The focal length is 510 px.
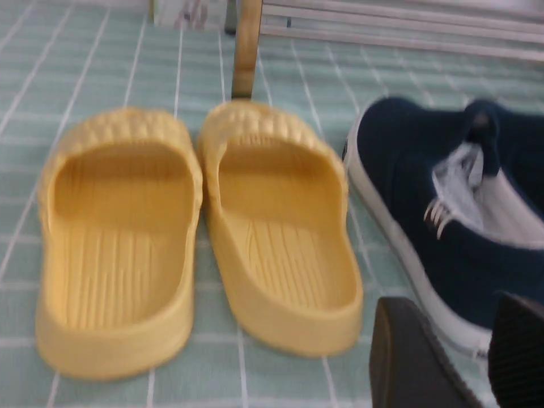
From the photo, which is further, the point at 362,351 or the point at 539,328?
the point at 362,351

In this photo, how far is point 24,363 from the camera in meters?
0.255

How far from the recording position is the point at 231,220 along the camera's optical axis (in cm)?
34.8

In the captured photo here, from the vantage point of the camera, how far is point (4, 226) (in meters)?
0.330

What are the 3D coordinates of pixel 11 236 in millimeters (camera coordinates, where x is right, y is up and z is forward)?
(-167, -21, 325)

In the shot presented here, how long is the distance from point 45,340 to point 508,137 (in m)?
0.327

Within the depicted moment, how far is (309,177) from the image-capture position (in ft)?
1.277

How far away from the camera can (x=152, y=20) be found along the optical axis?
66.6cm

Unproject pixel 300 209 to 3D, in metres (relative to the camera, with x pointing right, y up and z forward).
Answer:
(0.020, -0.004, 0.368)

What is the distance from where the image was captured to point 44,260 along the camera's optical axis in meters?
0.277

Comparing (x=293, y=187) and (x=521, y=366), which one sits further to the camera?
(x=293, y=187)

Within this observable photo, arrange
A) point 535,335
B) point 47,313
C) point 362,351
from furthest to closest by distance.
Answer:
point 362,351 > point 47,313 > point 535,335

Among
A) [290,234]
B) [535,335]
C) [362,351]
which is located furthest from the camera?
[290,234]

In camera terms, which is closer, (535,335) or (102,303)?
(535,335)

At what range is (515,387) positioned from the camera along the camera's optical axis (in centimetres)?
10.6

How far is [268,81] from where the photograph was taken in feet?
1.874

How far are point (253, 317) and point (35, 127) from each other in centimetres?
27.5

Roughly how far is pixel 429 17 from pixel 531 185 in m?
0.318

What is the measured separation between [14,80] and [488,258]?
1.472 feet

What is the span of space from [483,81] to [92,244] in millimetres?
541

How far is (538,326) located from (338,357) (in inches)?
7.58

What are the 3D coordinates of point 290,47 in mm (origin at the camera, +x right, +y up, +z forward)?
(25, 203, 671)

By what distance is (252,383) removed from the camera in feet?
0.866
